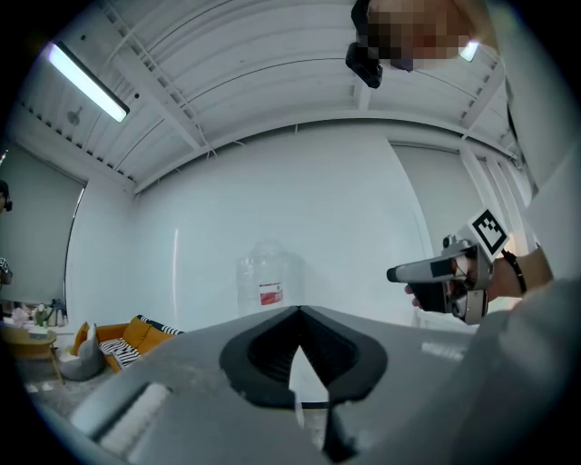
Less than 200 centimetres from the camera: is that where point (241, 211) is?
A. No
B. Yes
B
Depth-wise, which is further back, point (334, 191) or point (300, 139)?
A. point (300, 139)
B. point (334, 191)
A
How far is point (241, 211) to point (300, 139)?
A. 61 centimetres
B. 104 centimetres
B
